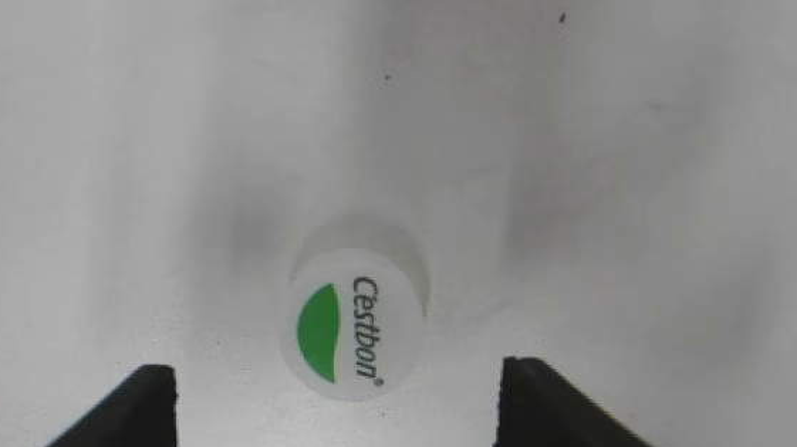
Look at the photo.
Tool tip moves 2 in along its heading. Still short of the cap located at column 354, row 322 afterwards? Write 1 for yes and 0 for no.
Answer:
0
